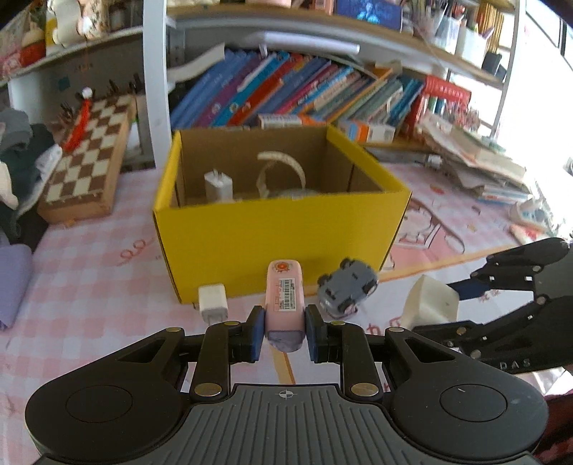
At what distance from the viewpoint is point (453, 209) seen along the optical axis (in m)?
0.478

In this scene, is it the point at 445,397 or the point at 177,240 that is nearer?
the point at 445,397

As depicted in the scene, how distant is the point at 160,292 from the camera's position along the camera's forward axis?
27.2 cm

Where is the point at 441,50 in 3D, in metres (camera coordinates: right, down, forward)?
(0.367, -0.470, 0.429)

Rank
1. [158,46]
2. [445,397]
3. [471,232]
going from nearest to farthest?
[445,397]
[158,46]
[471,232]

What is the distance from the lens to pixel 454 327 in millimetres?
153

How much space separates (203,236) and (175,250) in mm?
29

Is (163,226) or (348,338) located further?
(163,226)

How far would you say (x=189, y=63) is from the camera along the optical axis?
15.95 inches

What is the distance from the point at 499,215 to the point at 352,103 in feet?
1.496

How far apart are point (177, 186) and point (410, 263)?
0.320m

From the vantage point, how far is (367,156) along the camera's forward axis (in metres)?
0.306

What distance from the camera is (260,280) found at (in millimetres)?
270

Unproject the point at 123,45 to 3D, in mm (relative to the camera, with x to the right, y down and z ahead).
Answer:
(-464, -569, 483)

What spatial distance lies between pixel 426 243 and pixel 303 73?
0.449 meters

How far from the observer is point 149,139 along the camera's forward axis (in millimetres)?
517

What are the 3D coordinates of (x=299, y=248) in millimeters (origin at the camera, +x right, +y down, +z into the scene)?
(11, 2, 253)

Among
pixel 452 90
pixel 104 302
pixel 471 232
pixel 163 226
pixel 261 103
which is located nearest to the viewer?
pixel 163 226

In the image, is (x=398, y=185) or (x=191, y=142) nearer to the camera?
(x=398, y=185)

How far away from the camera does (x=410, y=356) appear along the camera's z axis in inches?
2.82

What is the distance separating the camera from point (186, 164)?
371 millimetres

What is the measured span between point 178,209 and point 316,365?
0.594 ft

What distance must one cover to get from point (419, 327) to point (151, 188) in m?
0.461
